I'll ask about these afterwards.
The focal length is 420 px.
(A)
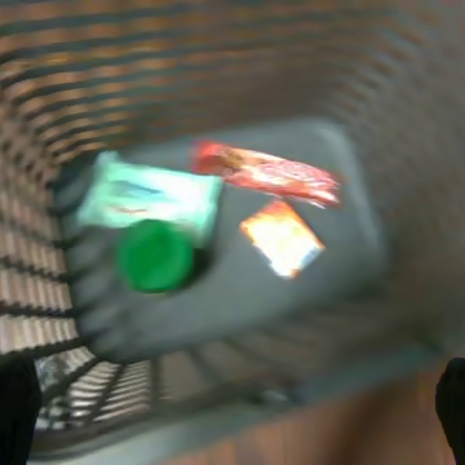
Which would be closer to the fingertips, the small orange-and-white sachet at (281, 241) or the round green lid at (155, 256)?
The round green lid.
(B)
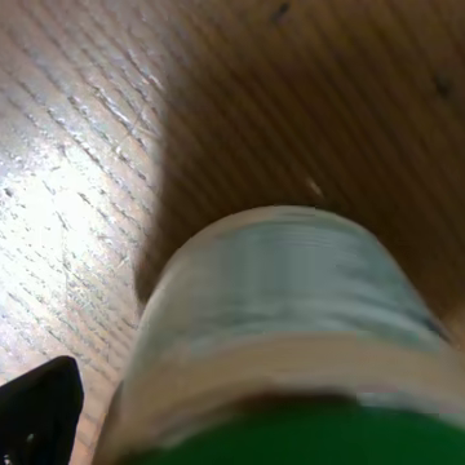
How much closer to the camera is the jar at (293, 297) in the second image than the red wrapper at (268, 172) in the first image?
16.4 inches.
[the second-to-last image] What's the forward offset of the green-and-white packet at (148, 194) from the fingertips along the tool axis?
Around 13.7 inches.
